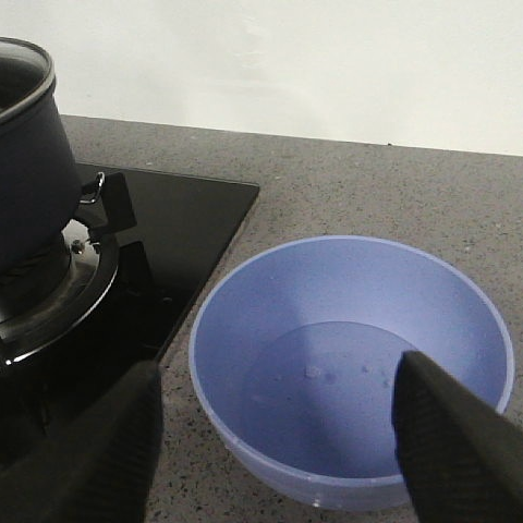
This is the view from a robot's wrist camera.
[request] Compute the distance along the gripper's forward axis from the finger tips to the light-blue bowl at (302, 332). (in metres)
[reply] 0.185 metres
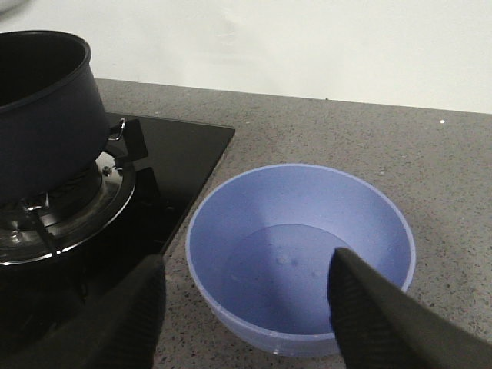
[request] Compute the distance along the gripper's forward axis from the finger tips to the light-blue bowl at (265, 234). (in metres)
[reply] 0.185 metres
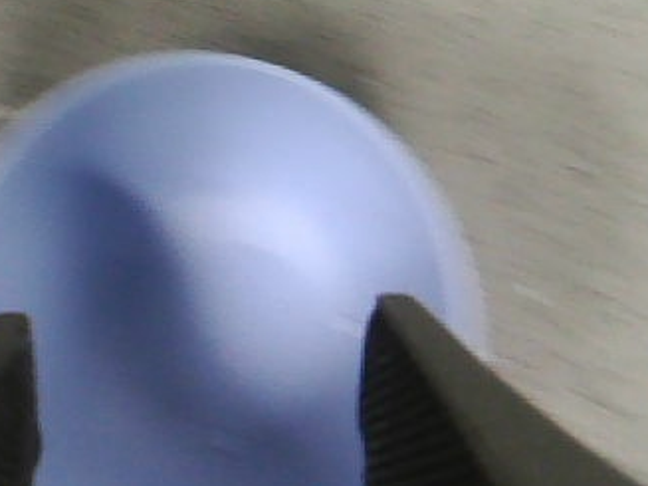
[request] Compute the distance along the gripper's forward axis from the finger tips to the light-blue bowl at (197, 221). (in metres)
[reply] 0.192 metres
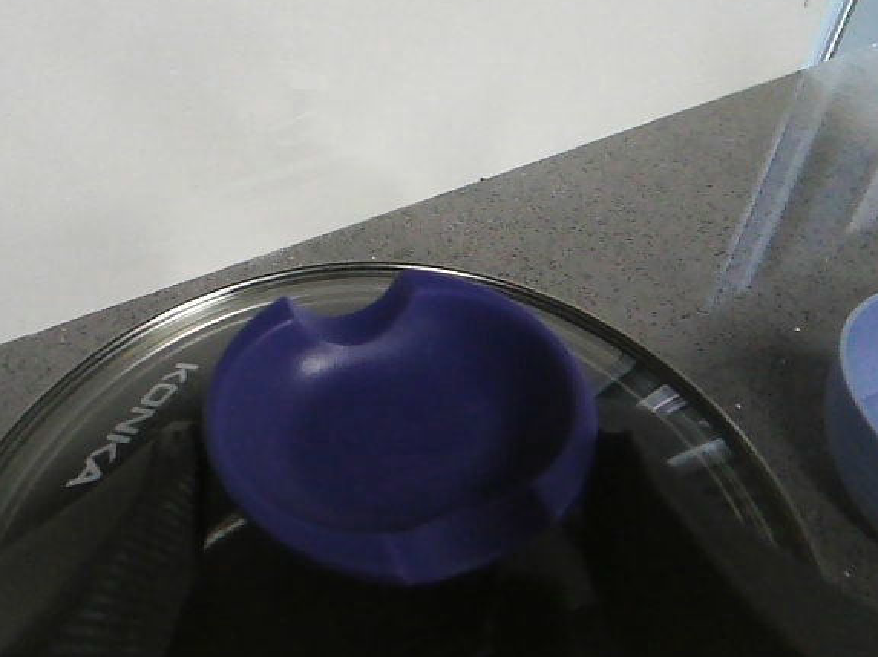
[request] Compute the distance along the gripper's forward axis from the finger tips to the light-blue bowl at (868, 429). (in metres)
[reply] 0.153 metres
